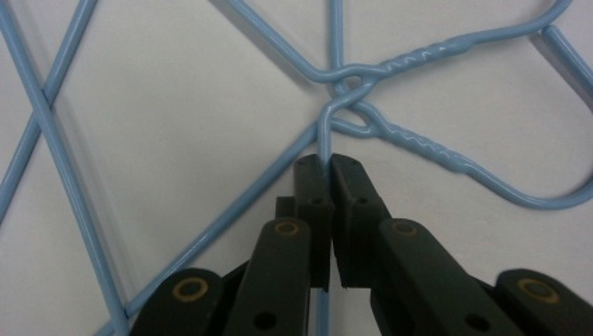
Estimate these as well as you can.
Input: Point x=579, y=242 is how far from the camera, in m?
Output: 0.108
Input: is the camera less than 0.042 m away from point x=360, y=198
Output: no
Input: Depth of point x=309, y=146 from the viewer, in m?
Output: 0.112
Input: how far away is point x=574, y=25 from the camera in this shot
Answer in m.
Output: 0.109
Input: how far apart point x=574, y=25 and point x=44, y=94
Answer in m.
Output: 0.199
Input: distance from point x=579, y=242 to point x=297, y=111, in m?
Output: 0.112
